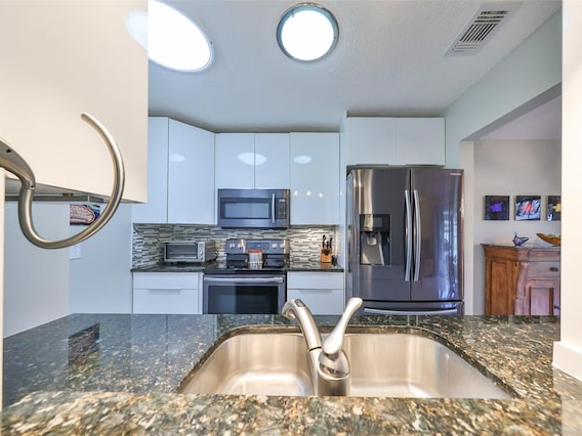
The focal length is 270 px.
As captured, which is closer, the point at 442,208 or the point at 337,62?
the point at 337,62

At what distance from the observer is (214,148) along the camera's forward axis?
291 cm

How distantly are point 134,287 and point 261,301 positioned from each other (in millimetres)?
1150

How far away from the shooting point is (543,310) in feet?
7.96

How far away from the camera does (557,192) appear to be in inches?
122

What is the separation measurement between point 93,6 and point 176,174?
2281 millimetres

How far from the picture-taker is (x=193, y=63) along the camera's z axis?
1.85 meters

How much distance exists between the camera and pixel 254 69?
188 centimetres

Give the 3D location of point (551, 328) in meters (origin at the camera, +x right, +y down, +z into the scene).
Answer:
(0.91, 0.39, 0.93)

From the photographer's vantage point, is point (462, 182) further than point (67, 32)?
Yes

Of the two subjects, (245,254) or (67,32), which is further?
(245,254)

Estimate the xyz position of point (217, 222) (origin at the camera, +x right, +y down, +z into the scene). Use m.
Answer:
(-0.75, 0.05, 2.87)

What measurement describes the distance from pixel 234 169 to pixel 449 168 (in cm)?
204

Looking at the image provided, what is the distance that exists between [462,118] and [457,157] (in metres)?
0.31

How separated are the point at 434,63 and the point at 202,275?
246 cm

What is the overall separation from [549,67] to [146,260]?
3.36 m

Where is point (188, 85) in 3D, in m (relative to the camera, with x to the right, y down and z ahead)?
(-0.78, -1.00, 2.10)

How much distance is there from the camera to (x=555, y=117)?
2543 millimetres

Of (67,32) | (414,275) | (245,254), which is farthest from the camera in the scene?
(245,254)

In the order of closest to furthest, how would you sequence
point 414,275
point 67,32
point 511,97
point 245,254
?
point 67,32 < point 511,97 < point 414,275 < point 245,254

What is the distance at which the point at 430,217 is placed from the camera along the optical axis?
2123 mm

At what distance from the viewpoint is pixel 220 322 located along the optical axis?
3.46ft

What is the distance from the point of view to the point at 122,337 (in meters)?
0.92
